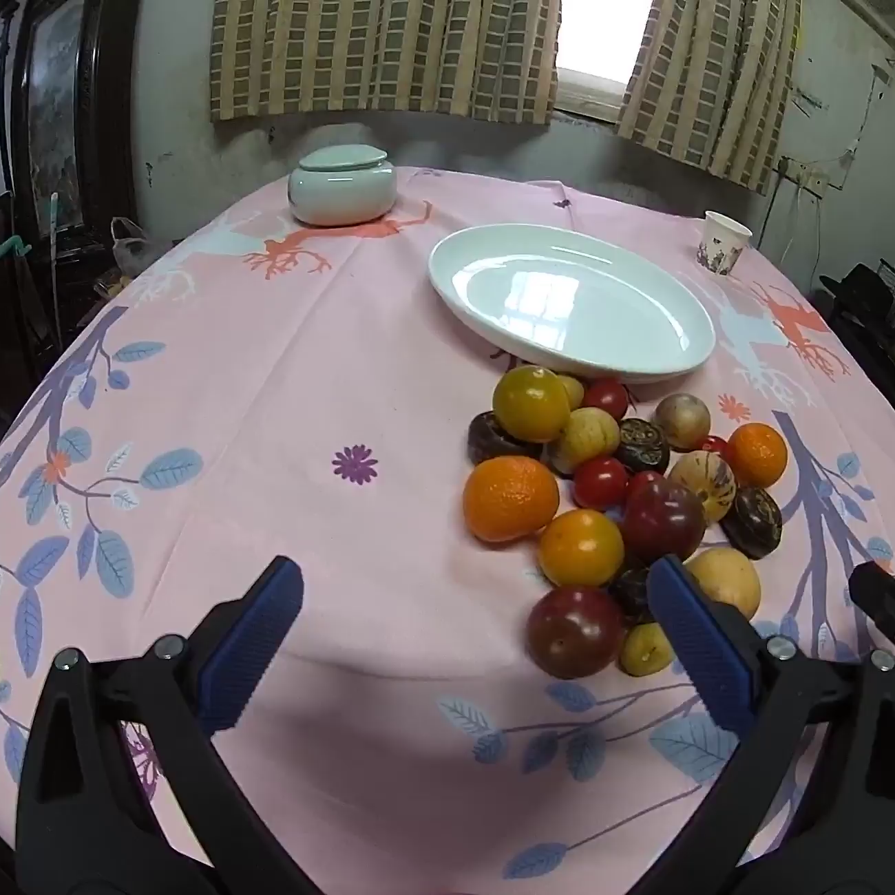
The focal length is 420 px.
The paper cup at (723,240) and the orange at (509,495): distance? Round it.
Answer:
Roughly 50 centimeters.
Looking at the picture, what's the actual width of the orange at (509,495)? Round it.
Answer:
Best guess: 4 centimeters.
